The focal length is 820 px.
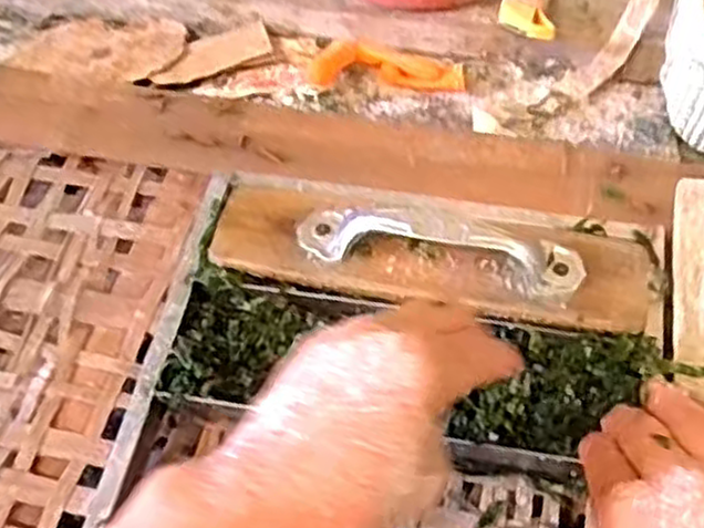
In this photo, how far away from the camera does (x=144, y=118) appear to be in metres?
0.517

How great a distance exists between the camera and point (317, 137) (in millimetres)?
498

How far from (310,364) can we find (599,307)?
171 mm

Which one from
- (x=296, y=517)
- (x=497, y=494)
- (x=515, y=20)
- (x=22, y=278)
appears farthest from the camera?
(x=515, y=20)

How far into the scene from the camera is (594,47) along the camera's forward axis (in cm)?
59.8

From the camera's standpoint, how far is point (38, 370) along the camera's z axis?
0.429m

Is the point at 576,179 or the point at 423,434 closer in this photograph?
the point at 423,434

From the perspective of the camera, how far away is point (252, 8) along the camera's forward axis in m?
0.643

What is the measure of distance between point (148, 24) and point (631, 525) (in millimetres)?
532

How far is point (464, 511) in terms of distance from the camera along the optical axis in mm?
382

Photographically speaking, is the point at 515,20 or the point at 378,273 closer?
the point at 378,273

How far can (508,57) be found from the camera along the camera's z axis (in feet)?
2.016

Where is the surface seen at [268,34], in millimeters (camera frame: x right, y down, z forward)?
(-62, -173, 622)

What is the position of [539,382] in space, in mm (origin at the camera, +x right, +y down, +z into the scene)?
(90, 57, 387)

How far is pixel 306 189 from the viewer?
1.473ft

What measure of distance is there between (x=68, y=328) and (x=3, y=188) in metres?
0.112

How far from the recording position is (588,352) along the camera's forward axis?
38.8 centimetres

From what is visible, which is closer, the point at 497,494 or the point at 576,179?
the point at 497,494

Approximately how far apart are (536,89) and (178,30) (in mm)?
280

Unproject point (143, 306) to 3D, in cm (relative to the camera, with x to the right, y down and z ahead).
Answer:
(-10.9, 2.2, 44.5)

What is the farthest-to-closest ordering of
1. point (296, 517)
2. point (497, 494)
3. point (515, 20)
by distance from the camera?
point (515, 20) → point (497, 494) → point (296, 517)

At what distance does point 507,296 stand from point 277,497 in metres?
0.185

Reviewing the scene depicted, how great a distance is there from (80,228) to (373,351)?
26.5 centimetres
